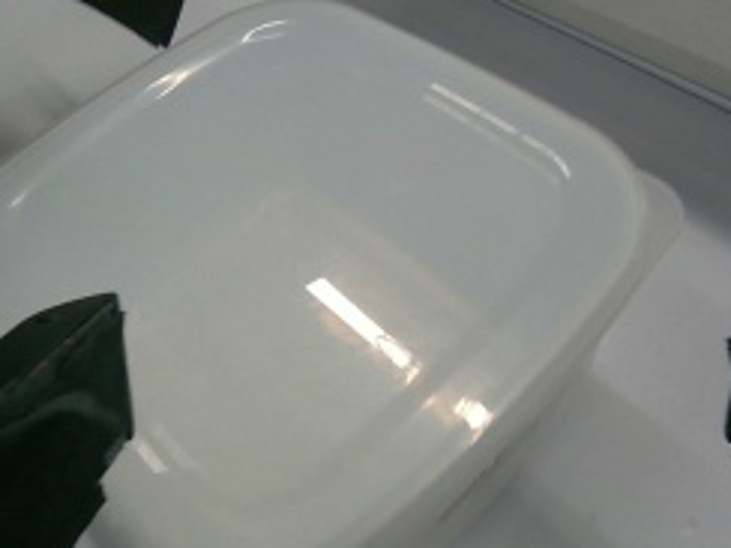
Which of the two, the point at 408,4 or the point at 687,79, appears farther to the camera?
the point at 408,4

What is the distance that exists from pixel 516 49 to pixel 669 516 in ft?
0.558

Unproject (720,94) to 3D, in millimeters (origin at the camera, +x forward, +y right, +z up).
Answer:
(206, 113, 57)

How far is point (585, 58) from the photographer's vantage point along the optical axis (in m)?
0.234

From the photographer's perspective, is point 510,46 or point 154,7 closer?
point 154,7

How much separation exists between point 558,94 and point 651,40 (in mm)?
33

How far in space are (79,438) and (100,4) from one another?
160mm

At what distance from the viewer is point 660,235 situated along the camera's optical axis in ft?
0.608

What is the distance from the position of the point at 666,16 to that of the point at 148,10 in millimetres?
167

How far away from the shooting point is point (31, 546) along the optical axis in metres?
0.065

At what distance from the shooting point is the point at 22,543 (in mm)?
64

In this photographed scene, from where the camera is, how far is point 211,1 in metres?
0.296

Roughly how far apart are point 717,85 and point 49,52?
10.57 inches

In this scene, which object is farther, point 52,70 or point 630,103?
point 52,70

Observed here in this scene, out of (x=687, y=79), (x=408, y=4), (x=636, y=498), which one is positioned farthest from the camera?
(x=408, y=4)

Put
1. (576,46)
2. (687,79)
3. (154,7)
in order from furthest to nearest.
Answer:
(576,46) > (687,79) > (154,7)

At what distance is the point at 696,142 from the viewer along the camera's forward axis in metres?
0.205

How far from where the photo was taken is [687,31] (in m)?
0.212

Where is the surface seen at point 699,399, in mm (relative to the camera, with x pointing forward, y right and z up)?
(160, 83, -31)

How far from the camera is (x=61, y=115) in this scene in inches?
10.36

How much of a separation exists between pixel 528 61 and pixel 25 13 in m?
0.239

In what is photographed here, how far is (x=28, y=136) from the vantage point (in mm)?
258

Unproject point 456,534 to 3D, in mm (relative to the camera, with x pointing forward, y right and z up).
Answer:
(151, 21, -61)
